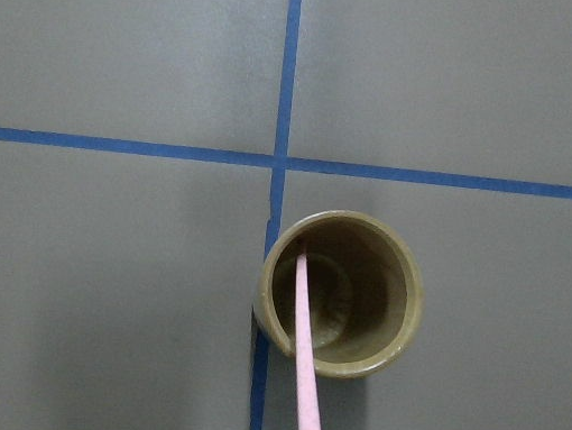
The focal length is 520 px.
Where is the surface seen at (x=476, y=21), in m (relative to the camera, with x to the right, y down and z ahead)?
(0.155, -0.157, 0.427)

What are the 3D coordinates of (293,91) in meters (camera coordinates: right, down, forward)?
(0.006, -0.097, 0.406)

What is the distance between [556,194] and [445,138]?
96 millimetres

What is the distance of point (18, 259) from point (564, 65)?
45.1 cm

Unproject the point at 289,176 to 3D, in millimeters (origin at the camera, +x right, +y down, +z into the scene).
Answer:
(3, -29, 396)

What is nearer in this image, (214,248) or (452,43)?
(214,248)

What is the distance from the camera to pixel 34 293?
36.7cm

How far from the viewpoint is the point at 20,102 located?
1.271 ft

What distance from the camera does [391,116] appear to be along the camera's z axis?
40.9 cm

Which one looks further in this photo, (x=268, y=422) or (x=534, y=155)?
(x=534, y=155)

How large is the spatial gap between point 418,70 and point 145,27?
220 millimetres

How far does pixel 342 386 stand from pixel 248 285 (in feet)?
0.323

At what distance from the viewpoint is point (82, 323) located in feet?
1.204

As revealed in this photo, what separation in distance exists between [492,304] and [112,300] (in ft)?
0.917

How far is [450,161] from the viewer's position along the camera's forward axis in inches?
16.04

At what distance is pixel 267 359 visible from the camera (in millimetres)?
374

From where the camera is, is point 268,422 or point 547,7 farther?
point 547,7

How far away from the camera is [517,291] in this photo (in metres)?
0.396

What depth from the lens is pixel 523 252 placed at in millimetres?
401

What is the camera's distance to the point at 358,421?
0.372m

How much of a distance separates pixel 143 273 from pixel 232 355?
0.289ft
